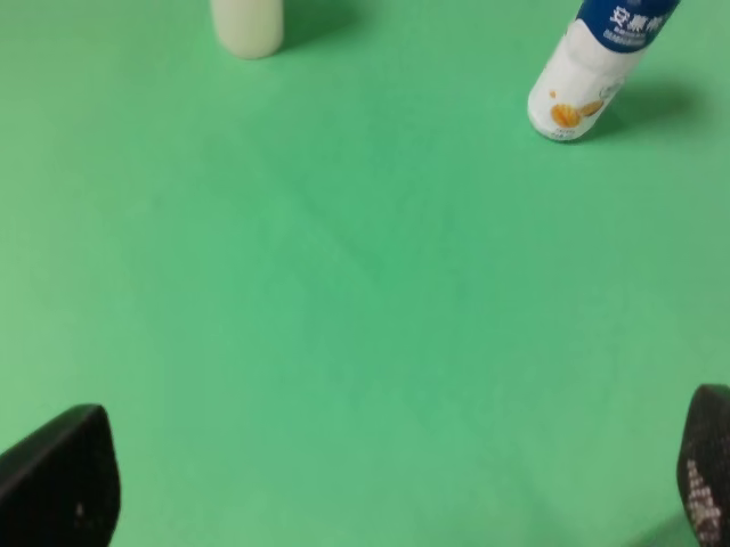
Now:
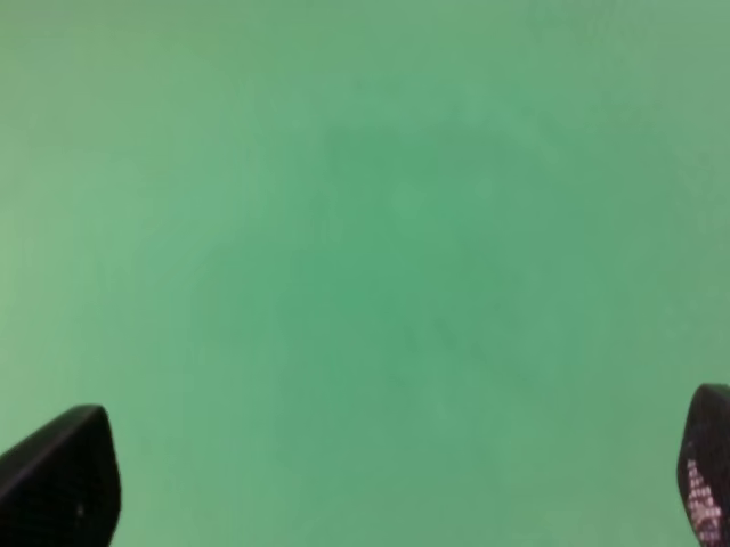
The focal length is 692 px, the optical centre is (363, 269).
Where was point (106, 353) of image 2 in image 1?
out of view
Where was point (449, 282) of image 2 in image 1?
[262, 427]
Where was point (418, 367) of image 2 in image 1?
[236, 523]
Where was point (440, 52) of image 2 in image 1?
[239, 166]
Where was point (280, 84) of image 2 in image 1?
[68, 210]
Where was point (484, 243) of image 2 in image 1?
[292, 381]
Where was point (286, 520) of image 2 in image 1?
out of view
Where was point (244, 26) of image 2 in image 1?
[20, 136]
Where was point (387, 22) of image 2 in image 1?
[180, 129]
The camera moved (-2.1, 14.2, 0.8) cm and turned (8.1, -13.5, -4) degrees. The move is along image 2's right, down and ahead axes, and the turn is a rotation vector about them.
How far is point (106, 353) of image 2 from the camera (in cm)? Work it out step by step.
In image 1: out of view, so can't triangulate
Depth by eye ≈ 38.3 cm
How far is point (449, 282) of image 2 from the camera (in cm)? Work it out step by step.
In image 1: (262, 427)
Lens distortion: small
Corrected for the turn = (262, 427) rotated by (-8.1, 13.5, 4) degrees = (411, 531)
Disparity in y = 531 − 282 = 249 px
Pixels from centre = 531 − 269 = 262 px
Depth = (focal length × move down − pixels from centre × move ahead) ÷ disparity = (692 × 14.2 − 262 × 0.8) ÷ 249 = (9826.4 − 209.6) ÷ 249 = 9616.8 ÷ 249 = 38.6 cm
